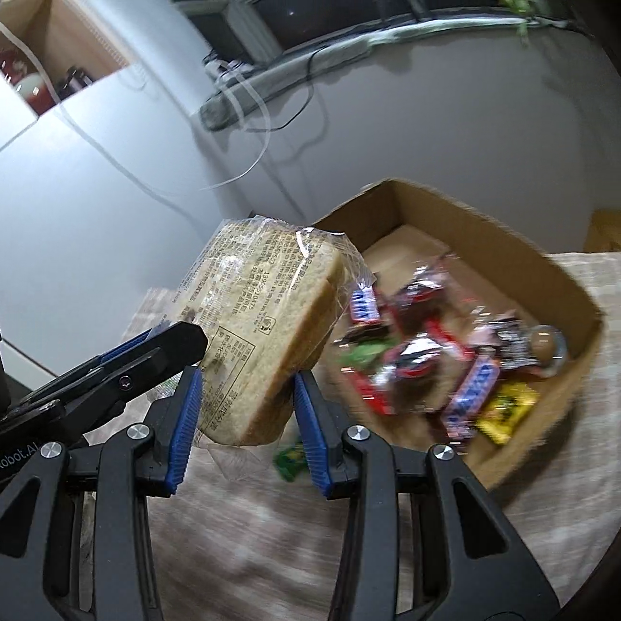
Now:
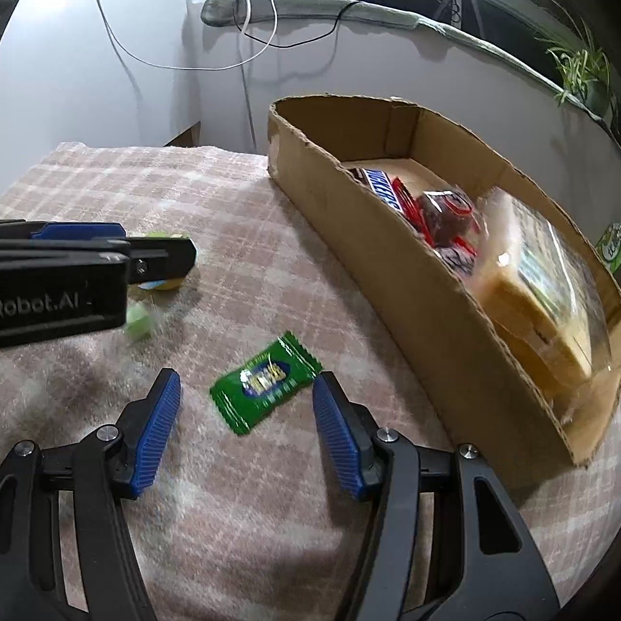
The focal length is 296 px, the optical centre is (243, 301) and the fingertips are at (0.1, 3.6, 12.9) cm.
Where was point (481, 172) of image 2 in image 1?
[455, 225]
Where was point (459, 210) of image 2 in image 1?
[424, 296]
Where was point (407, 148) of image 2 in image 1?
[396, 217]
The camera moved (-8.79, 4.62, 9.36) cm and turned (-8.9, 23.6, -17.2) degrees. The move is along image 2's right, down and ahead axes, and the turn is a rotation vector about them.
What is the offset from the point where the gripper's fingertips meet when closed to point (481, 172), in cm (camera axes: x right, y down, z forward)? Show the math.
Match in image 1: (455, 225)
Lens distortion: too large to triangulate
Estimated depth ≈ 16.6 cm
Right of the camera ≈ 19.6 cm
Down from the camera ≈ -10.6 cm
From the fingertips = (right, down, depth) - fingertips = (19.6, -10.6, 16.6) - (0.1, 3.6, 12.9) = (19.5, -14.2, 3.7) cm
Would the fingertips close on that exact spot? no
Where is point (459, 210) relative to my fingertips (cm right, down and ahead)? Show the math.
Match in image 1: (424, 296)
Lens distortion: too large to triangulate
Estimated depth ≈ 13.8 cm
Right of the camera ≈ 13.1 cm
Down from the camera ≈ -5.5 cm
From the fingertips = (right, down, depth) - fingertips = (13.1, -5.5, 13.8) - (0.1, 3.6, 12.9) = (13.0, -9.1, 0.9) cm
Would the fingertips close on that exact spot? no
